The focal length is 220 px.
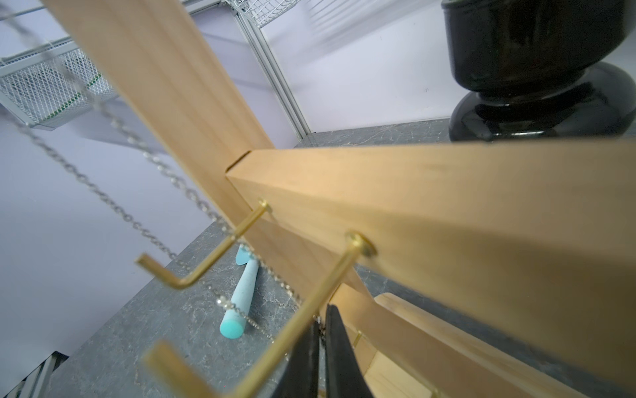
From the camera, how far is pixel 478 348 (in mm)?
150

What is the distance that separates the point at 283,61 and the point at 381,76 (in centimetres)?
29.8

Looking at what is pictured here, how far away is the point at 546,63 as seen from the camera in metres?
0.12

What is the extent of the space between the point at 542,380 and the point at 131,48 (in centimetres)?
24.0

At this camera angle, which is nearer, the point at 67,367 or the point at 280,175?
the point at 280,175

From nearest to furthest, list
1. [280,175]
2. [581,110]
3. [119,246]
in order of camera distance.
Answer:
[280,175]
[581,110]
[119,246]

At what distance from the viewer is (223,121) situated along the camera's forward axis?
87mm

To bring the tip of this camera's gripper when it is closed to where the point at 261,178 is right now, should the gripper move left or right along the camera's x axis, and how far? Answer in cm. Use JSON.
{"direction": "left", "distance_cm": 1.9}

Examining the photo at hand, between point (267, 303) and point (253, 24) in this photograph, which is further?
point (253, 24)

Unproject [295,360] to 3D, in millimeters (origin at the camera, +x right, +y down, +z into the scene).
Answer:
(-7, 47, 67)

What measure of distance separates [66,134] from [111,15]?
20.66 inches

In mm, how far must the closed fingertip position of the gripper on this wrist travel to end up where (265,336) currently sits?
184

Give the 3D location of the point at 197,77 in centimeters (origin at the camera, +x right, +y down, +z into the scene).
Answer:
(-4.4, -3.9, 8.1)

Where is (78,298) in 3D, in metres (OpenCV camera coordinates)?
(-0.471, 0.192, 0.434)

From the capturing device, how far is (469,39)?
139 millimetres

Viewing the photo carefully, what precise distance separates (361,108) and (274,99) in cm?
28.2

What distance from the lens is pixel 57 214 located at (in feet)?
1.33

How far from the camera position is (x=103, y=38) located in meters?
0.07

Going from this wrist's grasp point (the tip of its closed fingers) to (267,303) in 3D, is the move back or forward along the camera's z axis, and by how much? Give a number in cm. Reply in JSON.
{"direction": "forward", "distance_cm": 17.8}

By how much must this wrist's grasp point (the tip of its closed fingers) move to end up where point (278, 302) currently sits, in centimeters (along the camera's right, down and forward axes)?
(-4.9, 7.1, 17.1)

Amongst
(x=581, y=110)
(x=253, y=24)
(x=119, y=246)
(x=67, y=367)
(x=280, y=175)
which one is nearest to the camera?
(x=280, y=175)

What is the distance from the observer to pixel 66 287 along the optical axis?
0.42 metres

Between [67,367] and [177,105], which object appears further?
[67,367]

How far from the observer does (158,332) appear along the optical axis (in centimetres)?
33.1

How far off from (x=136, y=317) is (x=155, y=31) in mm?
482

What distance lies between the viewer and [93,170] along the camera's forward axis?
1.413 feet

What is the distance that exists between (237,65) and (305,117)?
0.728ft
